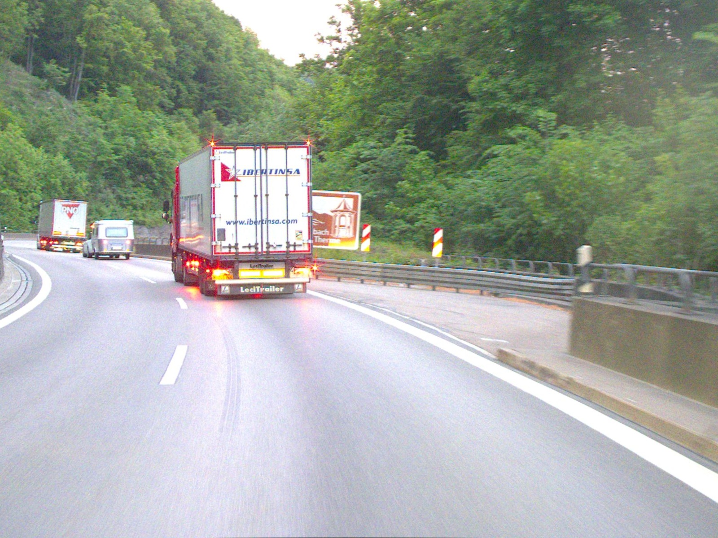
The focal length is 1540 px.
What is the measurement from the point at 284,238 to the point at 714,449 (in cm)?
2727

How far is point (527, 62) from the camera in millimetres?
69880

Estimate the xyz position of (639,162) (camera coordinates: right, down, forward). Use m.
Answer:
(10.01, -3.76, 54.97)

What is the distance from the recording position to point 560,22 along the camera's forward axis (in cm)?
6909

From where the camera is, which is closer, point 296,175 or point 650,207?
point 296,175

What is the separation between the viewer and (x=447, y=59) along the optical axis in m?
79.6

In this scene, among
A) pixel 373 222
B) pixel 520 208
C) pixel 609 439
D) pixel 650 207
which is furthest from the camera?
pixel 373 222

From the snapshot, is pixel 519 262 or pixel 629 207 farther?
pixel 519 262

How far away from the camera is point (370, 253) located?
2667 inches

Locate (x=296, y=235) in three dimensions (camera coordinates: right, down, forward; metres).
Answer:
(-1.53, -0.82, 37.48)

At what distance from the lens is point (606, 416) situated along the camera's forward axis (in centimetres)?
1328

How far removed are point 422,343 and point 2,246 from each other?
78.3 feet

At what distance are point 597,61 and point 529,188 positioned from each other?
38.9ft

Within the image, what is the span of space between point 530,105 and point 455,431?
57639mm

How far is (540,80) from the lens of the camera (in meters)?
68.8

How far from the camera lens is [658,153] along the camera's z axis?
58104mm

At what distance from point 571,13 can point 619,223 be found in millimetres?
18642

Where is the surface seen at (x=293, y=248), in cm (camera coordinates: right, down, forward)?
(-161, -51, 3752)

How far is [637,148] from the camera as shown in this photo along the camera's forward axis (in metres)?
61.8

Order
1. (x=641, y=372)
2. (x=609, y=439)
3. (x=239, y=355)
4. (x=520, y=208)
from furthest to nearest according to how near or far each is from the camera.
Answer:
(x=520, y=208) → (x=239, y=355) → (x=641, y=372) → (x=609, y=439)

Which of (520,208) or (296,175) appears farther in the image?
(520,208)

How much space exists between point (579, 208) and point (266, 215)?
20370mm

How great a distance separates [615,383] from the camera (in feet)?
49.5
